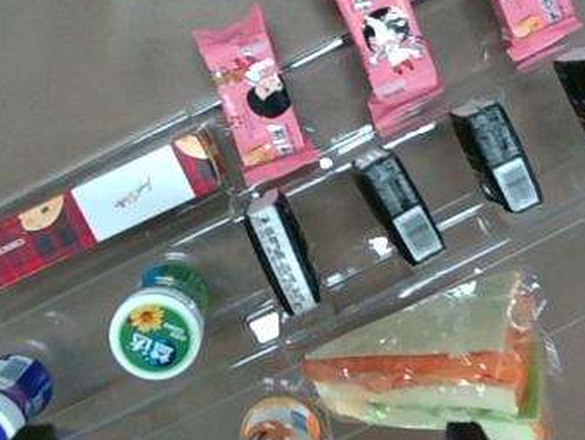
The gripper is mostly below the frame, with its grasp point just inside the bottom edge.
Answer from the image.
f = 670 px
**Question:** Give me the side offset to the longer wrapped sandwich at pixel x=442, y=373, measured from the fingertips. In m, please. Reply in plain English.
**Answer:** Lining my fingers up with the longer wrapped sandwich at pixel x=442, y=373 takes a sideways move of 0.083 m right.

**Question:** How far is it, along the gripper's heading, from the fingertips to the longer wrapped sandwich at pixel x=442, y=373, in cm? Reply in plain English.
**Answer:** Measured along the approach axis, the fingertips are short of the longer wrapped sandwich at pixel x=442, y=373 by 18.7 cm.

